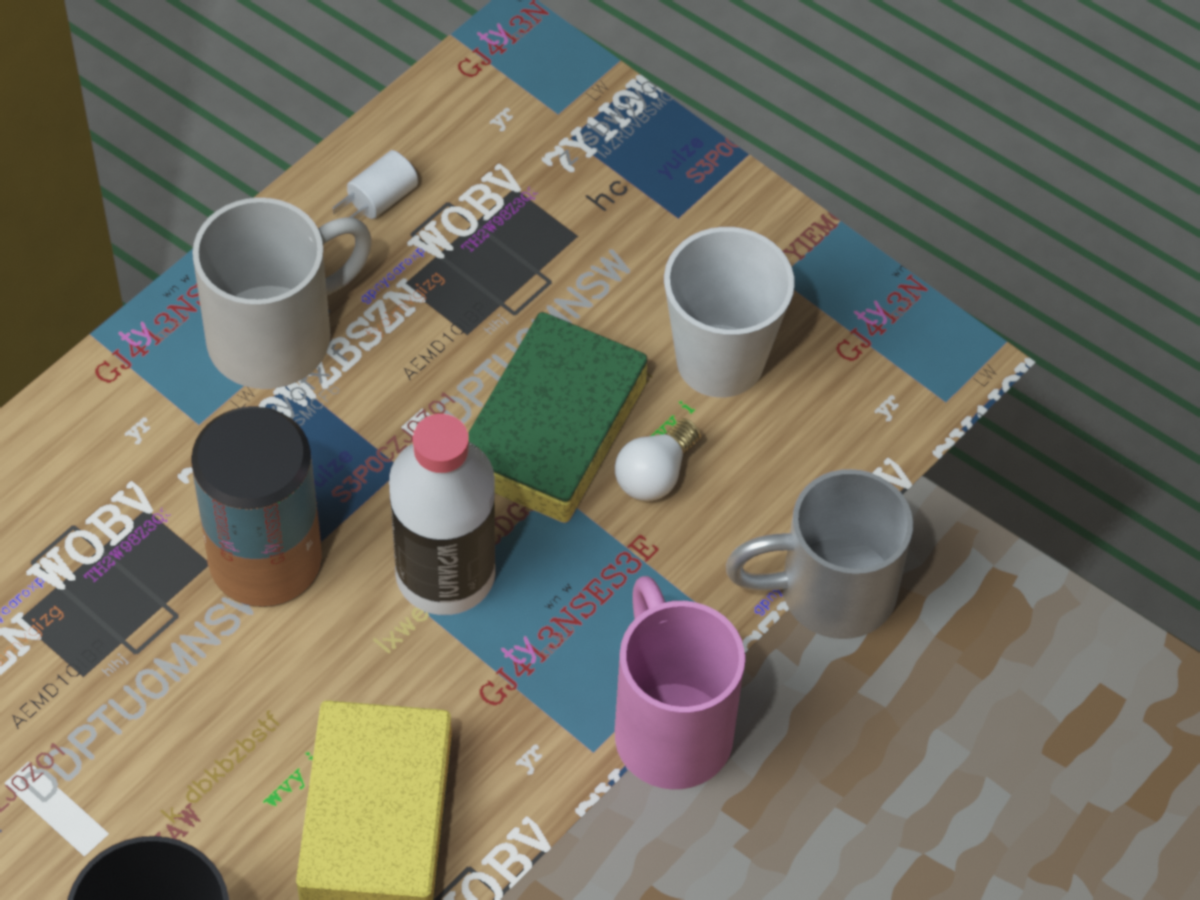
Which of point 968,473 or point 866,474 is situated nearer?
point 866,474

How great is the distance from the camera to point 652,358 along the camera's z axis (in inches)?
74.12

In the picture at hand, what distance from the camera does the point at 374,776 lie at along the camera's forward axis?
169.7cm

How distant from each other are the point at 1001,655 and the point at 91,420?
1.831 feet

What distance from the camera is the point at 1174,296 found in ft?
8.861

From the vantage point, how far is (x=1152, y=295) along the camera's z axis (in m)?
2.701

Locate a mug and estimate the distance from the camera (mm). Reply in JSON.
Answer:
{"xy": [267, 267], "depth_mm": 1881}

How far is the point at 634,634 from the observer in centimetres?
168.2

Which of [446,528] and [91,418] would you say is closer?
[446,528]

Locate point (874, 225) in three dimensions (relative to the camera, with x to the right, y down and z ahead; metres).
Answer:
(0.243, -0.199, 2.732)

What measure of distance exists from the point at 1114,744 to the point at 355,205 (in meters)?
0.577

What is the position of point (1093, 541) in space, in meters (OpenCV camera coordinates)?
(0.411, 0.076, 2.571)

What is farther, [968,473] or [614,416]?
[968,473]

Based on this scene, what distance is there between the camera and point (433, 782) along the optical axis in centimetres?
169.6

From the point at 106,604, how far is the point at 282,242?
0.802ft

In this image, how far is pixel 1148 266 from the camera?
2.717 m

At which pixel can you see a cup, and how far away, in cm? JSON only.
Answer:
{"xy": [726, 298], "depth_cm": 187.3}

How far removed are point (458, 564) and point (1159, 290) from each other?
1.139m

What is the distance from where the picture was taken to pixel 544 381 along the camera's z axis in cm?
183.6
